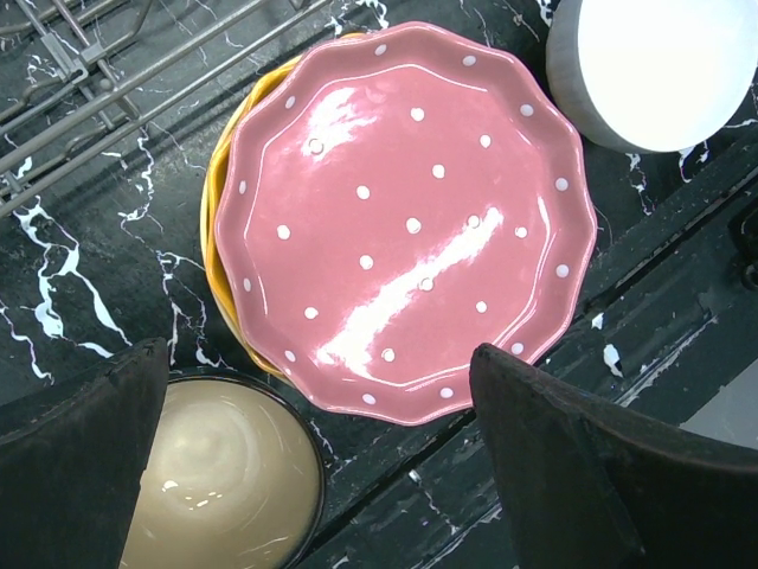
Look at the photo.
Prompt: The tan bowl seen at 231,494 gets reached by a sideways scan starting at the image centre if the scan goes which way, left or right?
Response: left

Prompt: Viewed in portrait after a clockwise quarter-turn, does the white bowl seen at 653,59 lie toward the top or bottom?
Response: bottom

